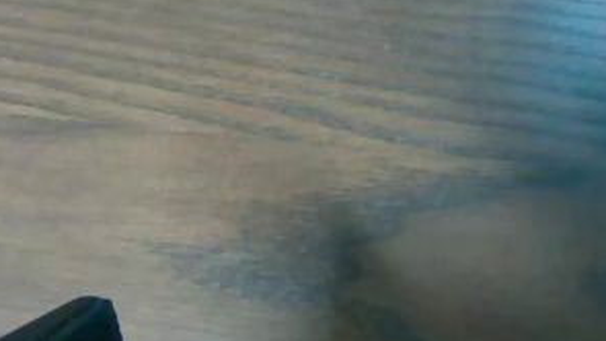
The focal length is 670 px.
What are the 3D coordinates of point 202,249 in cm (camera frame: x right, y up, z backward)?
(-2.7, -2.2, -20.1)

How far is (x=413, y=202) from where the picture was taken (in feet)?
0.634

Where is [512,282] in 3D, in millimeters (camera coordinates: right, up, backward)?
(58, -31, -180)

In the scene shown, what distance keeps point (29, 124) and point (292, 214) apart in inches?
3.55

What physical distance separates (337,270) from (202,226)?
0.042m

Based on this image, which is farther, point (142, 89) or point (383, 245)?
point (142, 89)

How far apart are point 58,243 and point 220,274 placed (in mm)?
49

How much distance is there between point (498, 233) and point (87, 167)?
0.408 ft

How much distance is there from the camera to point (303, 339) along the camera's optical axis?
0.614ft

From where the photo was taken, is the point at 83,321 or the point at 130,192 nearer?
the point at 83,321

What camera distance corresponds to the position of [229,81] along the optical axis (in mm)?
218

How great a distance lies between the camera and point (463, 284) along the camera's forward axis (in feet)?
0.600

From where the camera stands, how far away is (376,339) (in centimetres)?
18.3

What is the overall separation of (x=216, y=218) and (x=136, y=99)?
4.9 centimetres

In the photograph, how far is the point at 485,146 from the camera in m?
0.194

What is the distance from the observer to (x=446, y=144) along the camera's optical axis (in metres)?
0.197

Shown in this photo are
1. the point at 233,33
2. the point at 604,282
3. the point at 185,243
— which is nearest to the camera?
the point at 604,282

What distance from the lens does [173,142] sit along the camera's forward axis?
0.214 metres

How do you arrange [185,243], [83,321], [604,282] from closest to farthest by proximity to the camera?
[83,321]
[604,282]
[185,243]

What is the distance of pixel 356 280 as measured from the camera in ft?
0.621

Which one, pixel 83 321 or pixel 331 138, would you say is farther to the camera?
pixel 331 138

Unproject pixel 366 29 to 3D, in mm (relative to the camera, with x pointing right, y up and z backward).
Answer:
(21, 46, -215)

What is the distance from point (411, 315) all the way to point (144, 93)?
0.357 ft
